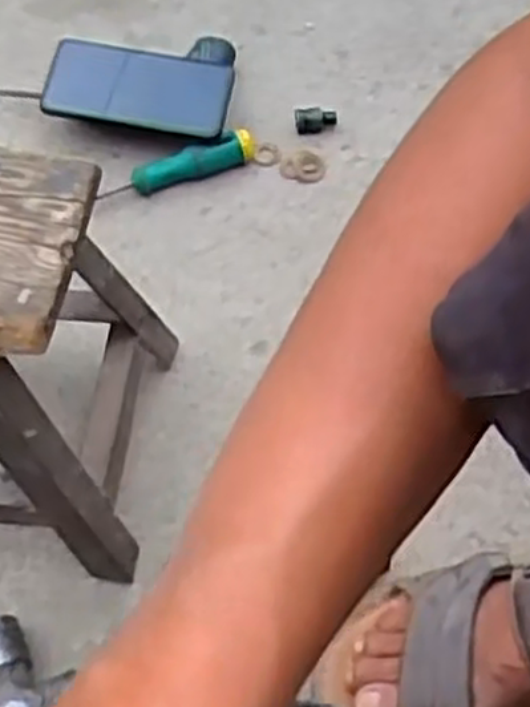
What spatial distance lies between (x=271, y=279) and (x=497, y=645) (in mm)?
321

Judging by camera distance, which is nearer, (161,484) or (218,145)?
(161,484)

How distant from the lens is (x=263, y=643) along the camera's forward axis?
24.0 centimetres

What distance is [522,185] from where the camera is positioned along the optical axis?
27.8 cm

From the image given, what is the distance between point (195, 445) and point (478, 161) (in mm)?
446

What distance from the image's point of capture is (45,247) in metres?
0.477

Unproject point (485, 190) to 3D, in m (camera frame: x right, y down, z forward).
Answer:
(0.065, -0.048, 0.276)

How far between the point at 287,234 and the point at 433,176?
19.53 inches

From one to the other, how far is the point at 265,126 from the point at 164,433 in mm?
282

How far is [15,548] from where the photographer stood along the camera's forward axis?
655mm

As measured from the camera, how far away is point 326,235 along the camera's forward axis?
78.0cm

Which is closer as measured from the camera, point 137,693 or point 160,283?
point 137,693

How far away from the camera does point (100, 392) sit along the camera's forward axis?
0.654 metres

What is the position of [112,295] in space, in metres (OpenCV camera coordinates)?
(-0.098, -0.038, 0.621)

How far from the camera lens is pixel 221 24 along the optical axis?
83.9cm

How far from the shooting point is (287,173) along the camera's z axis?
80.1 centimetres

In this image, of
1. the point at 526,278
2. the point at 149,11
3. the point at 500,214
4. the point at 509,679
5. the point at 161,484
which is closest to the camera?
the point at 526,278

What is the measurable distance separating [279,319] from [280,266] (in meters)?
0.048

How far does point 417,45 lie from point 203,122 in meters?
0.225

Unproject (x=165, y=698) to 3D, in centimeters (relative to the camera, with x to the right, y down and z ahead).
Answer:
(-2.3, 7.9, 23.4)

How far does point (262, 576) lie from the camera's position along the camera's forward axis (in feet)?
0.807

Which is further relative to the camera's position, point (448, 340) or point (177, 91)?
point (177, 91)

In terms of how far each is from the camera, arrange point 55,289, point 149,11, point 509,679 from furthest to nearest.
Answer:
point 149,11 → point 509,679 → point 55,289
